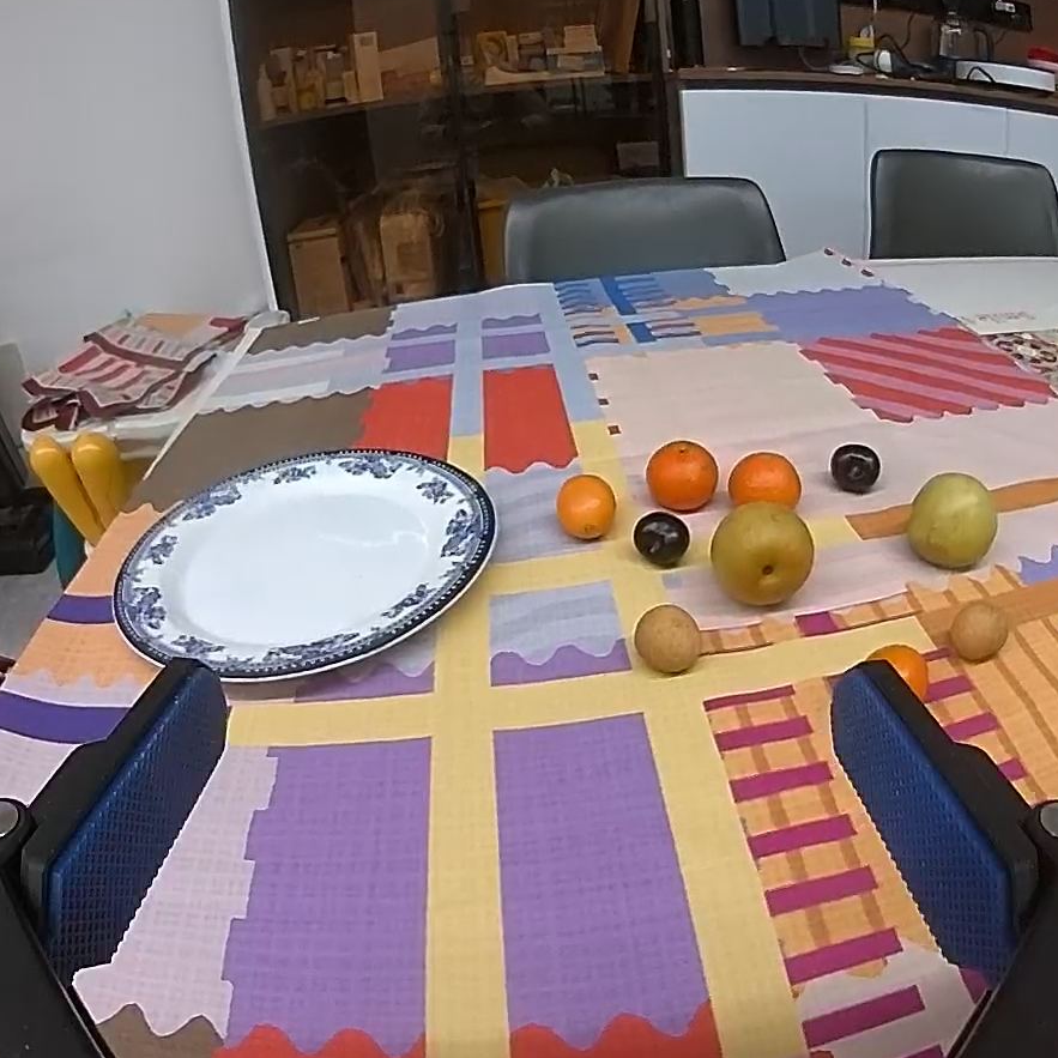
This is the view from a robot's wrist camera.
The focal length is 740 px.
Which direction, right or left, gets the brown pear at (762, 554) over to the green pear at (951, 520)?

Right.

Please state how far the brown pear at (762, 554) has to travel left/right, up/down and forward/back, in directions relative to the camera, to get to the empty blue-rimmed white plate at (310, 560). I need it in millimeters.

Left 223 millimeters, down 14 millimeters, forward 83 millimeters.

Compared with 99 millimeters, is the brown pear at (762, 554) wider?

No.

